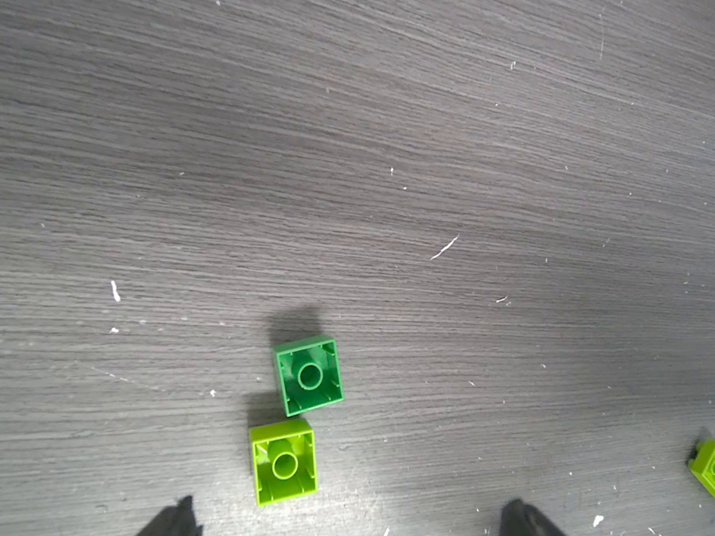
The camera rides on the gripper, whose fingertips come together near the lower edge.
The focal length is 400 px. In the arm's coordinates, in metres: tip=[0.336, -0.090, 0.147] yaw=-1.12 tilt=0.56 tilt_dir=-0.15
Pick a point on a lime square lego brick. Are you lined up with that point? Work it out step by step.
Lime square lego brick: pixel (284, 440)
Where the gripper would land: (259, 398)
Error right in the image ≈ 0.012 m
Error up in the image ≈ -0.020 m
Image right, in the arm's axes = (cos(yaw), sin(yaw)) = (cos(-1.12), sin(-1.12)) = (0.436, -0.900)
Image up, in the arm's axes = (-sin(yaw), cos(yaw)) = (0.900, 0.436)
Move = error right · image right + error up · image up = 0.012 · (0.436, -0.900) + (-0.020) · (0.900, 0.436) = (-0.013, -0.020) m
Target = tip + move = (0.336, -0.090) + (-0.013, -0.020) = (0.323, -0.110) m
Length of the move = √((-0.013)² + (-0.020)²) = 0.024 m
Lined up (within 0.02 m)? 0.024 ≥ 0.02, so no
